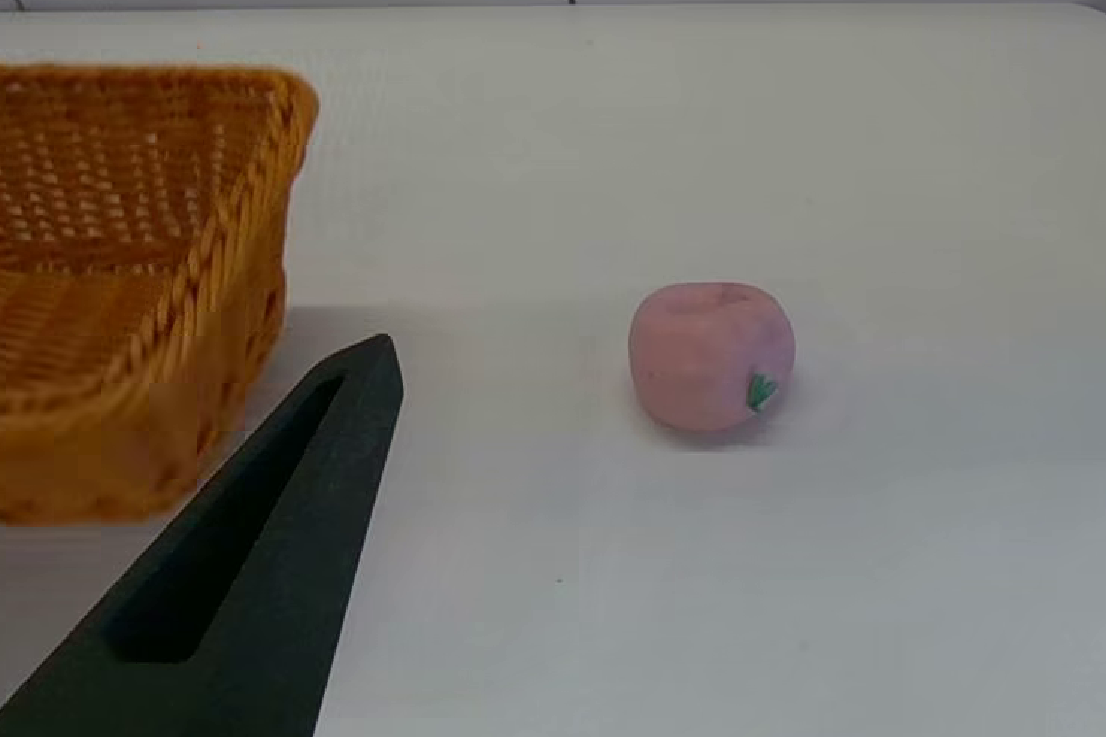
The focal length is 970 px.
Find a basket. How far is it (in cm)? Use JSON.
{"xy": [226, 263], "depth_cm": 32.9}
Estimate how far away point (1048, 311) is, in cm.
43.9
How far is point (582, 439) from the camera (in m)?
0.39
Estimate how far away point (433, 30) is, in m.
0.67
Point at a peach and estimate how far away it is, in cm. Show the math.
Location: (709, 355)
Edges: (629, 361), (794, 361)
Apparent span = 794 − 629 = 165 px
Actual span ≈ 6.4 cm
Depth = focal length × actual span ÷ apparent span = 970 × 6.4 ÷ 165 = 37.6 cm
